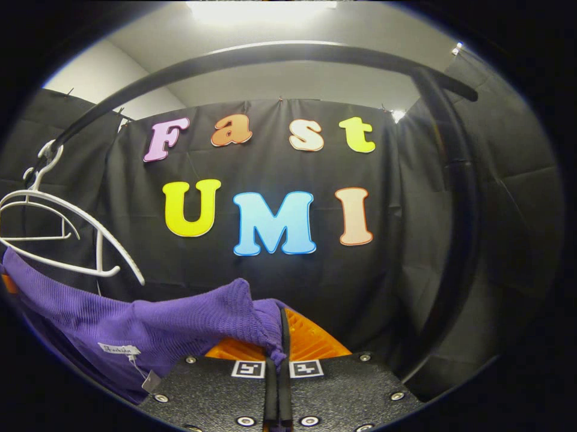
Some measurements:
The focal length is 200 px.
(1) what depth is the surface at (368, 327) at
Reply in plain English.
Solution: The surface at (368, 327) is at a depth of 85.9cm.
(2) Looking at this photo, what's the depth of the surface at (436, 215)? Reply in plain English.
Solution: The distance from the camera to the surface at (436, 215) is 59.9cm.
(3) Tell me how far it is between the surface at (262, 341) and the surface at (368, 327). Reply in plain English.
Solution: The straight-line distance between the surface at (262, 341) and the surface at (368, 327) is 111.4cm.
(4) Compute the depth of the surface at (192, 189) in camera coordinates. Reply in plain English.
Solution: The distance between the lens and the surface at (192, 189) is 85.2cm.
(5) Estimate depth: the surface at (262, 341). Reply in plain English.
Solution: Looking through the camera, the surface at (262, 341) is about 8.5cm away.
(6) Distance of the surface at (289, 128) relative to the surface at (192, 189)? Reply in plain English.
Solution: Taking depth into account, the surface at (192, 189) and the surface at (289, 128) are 61.7cm apart.
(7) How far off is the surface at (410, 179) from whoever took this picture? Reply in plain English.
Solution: In camera coordinates, the surface at (410, 179) has a depth of 79.5cm.
